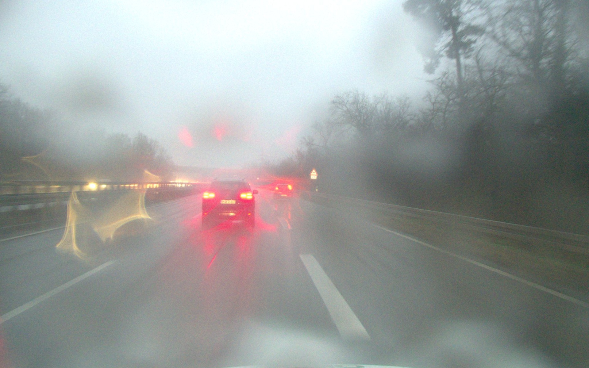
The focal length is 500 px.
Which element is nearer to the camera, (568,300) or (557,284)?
(568,300)

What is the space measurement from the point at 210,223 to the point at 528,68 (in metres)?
18.1

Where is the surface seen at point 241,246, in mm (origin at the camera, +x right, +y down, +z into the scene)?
(-1827, 1985, 15734)

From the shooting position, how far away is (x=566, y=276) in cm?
861

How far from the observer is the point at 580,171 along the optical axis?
79.7 ft

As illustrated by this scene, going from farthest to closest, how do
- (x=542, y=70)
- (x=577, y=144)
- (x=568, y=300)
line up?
1. (x=542, y=70)
2. (x=577, y=144)
3. (x=568, y=300)

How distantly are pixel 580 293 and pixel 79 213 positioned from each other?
61.7 ft

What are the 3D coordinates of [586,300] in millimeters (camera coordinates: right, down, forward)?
(3986, 1576, 6887)

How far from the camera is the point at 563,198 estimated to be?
24.5 m

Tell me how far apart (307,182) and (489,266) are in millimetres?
41007

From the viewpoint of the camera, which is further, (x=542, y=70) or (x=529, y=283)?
(x=542, y=70)

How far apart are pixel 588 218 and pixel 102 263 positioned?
907 inches

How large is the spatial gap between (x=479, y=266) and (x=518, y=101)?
1989 cm

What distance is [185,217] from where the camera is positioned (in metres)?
15.8

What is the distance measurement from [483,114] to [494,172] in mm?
2887

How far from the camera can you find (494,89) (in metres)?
25.9

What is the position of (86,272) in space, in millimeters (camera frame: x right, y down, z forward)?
(-3581, 1471, 8324)

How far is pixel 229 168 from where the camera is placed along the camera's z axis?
15.6 metres

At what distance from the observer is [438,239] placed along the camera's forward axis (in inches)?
544

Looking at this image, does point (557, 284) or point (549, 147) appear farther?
point (549, 147)

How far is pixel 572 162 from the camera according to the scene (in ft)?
80.3

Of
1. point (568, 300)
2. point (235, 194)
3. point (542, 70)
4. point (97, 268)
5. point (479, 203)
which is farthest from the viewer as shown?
point (479, 203)

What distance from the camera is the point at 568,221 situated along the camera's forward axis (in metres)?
24.4
